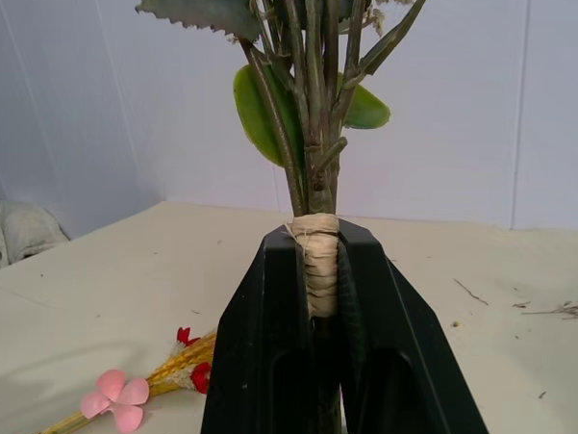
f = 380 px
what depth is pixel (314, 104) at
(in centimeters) 9.0 cm
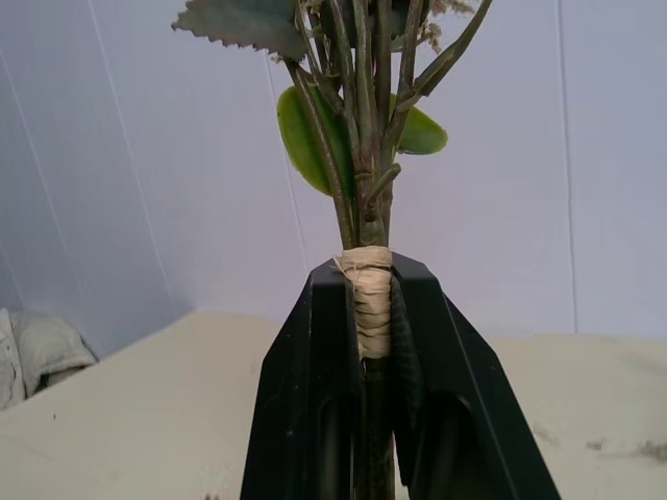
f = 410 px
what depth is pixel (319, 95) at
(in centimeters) 9.3 cm
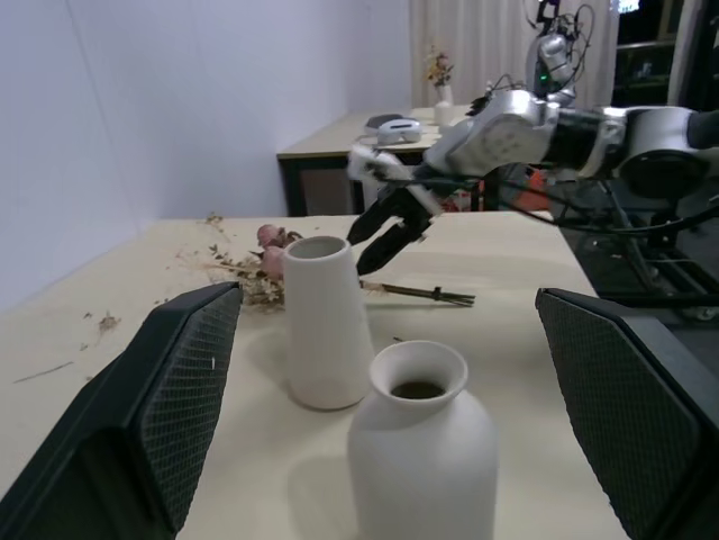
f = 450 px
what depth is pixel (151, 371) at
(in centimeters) 6.4 cm
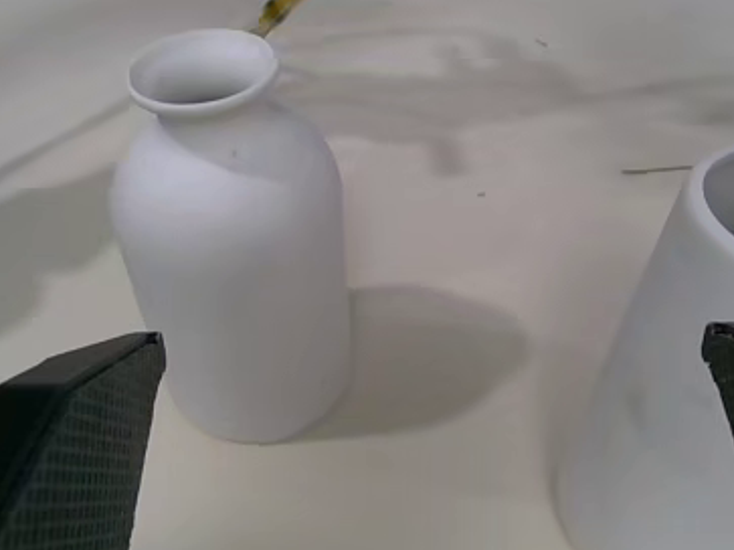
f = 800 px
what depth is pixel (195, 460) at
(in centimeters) 29.3 cm
